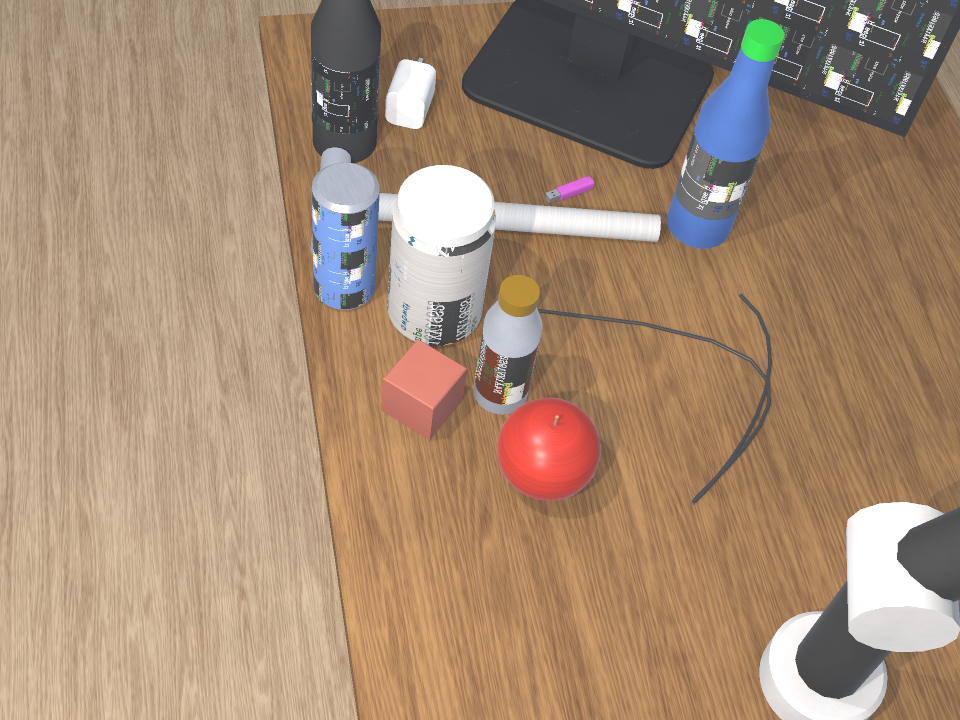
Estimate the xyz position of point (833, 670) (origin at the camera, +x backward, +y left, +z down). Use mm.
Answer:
(-914, -242, 213)

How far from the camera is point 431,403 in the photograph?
3.409 feet

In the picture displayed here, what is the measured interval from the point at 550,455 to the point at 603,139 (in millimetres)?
397

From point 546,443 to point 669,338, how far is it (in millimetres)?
210

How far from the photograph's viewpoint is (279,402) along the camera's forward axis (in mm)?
1867

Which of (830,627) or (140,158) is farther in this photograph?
(140,158)

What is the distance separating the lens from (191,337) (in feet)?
6.283

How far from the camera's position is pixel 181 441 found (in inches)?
71.54

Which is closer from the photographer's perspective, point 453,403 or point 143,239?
point 453,403

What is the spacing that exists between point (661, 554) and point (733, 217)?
0.333m

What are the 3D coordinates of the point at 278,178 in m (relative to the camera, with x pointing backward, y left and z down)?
(-2.101, 0.317, -0.286)

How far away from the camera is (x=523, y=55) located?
1327mm

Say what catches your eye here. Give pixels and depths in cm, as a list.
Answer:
- bottle (509,346): 101.8 cm

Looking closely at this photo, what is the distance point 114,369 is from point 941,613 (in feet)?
4.401

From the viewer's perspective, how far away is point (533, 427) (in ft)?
3.304

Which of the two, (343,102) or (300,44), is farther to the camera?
(300,44)

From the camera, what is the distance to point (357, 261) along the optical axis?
1.087 metres

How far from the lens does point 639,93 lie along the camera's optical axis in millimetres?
1312
